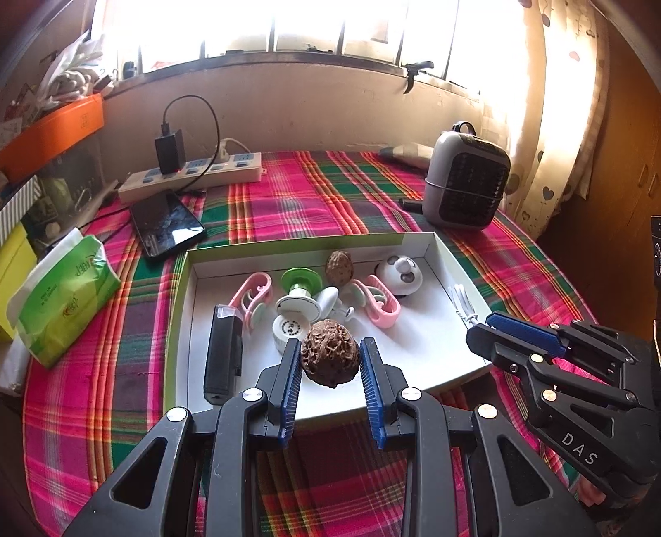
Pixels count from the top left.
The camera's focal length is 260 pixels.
If a depth cutoff kept only the closer of the power strip and the walnut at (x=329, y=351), would the power strip be cut out? yes
Cropping away the lower part of the picture bit by bit, which of the walnut or the power strip is the last to remain? the power strip
